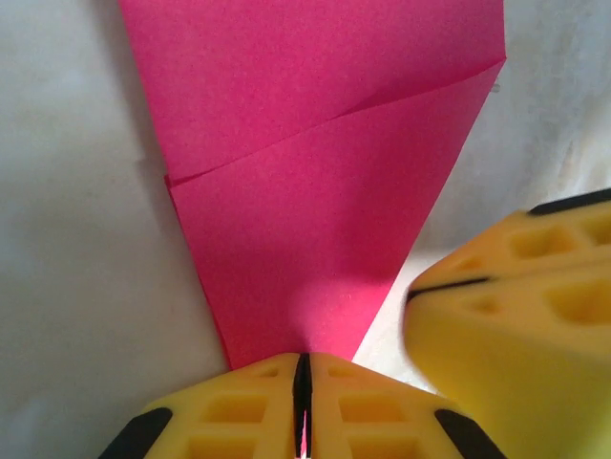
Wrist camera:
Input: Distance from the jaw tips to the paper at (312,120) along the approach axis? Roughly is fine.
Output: 1 cm
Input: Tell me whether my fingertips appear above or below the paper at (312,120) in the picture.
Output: below
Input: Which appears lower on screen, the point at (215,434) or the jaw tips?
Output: the point at (215,434)
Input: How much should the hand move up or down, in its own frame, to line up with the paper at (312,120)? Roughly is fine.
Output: 6 cm up
